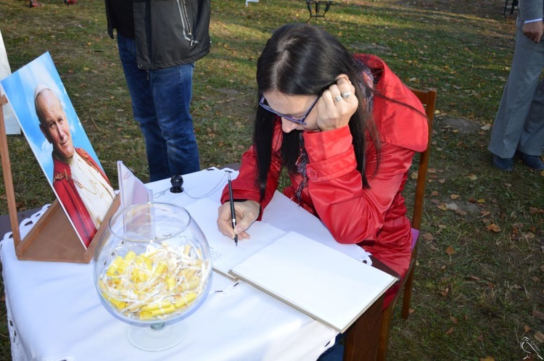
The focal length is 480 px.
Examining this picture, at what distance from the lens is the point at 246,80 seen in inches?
245

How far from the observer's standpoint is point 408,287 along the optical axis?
2564mm

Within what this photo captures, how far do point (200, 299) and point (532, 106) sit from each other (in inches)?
159

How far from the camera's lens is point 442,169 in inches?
174

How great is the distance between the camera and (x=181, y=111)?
281 centimetres

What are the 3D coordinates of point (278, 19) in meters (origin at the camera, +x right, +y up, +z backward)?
(0.12, 3.16, -9.45)

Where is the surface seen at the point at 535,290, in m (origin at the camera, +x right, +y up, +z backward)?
(1.63, -0.68, -2.98)

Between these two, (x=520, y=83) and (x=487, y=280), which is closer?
(x=487, y=280)

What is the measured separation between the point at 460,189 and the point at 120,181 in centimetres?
341

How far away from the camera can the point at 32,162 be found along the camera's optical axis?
4.04 meters

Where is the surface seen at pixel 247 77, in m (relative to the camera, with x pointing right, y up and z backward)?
(-0.32, 1.36, -6.34)

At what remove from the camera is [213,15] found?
917 cm

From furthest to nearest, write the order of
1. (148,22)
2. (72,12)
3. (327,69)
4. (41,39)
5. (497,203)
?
(72,12)
(41,39)
(497,203)
(148,22)
(327,69)

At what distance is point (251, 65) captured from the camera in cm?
677

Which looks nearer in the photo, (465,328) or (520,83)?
(465,328)

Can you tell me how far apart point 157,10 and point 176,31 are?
15cm

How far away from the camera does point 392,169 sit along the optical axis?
172cm

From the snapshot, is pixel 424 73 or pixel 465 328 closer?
pixel 465 328

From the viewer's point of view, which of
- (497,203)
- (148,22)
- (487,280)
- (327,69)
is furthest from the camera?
(497,203)

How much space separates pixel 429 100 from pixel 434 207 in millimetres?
1966

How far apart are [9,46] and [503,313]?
21.8 ft

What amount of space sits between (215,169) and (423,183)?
0.96 m

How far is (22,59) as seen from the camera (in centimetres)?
611
